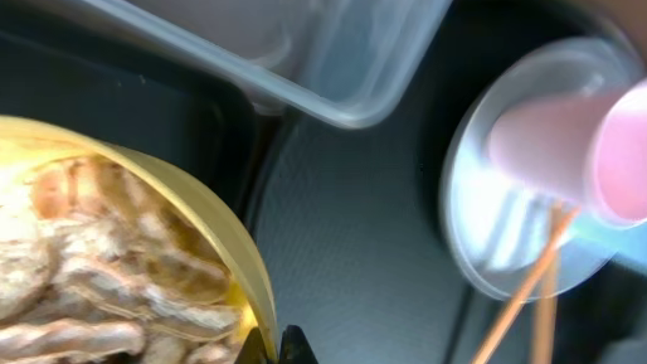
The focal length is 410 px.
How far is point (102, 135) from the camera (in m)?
0.219
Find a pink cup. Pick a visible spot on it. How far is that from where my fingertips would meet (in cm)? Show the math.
Where the fingertips would meet: at (275, 348), depth ≈ 9.5 cm
Pink cup: at (588, 146), depth ≈ 20.8 cm
Ahead = object depth - fingertip depth = 20.8 - 9.5 = 11.3 cm
Right of the fingertips ≈ 16.0 cm
Down from the fingertips ≈ -6.3 cm
Straight-line distance = sqrt(ahead^2 + right^2 + down^2) = sqrt(11.3^2 + 16.0^2 + (-6.3)^2) = 20.6 cm
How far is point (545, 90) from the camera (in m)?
0.299
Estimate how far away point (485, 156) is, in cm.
30.0
